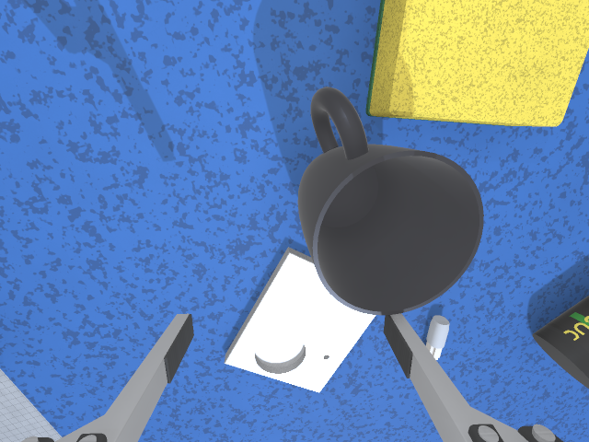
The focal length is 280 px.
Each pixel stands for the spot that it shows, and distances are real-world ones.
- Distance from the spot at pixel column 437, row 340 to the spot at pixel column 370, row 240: 0.132m
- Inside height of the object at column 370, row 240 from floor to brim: 0.090m
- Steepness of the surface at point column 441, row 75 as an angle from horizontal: 0 deg
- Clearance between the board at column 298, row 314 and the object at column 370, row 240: 0.024m
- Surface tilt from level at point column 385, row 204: 80 deg
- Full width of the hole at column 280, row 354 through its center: 0.043m
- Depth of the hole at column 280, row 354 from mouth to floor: 0.007m
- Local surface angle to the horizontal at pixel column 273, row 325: 0 deg
